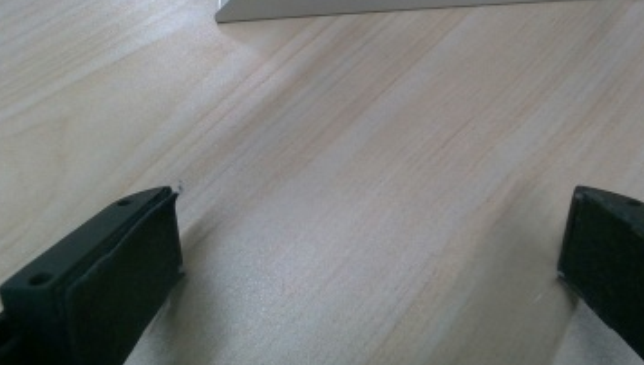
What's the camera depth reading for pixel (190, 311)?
9.6 centimeters
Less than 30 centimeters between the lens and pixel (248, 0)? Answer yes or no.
yes
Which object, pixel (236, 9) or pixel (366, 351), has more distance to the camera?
pixel (236, 9)
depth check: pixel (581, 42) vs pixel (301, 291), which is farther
pixel (581, 42)
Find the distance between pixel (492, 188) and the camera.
10.8 centimeters
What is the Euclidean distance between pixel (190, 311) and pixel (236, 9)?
9.9 centimeters
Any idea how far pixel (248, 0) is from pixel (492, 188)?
10.0 centimeters
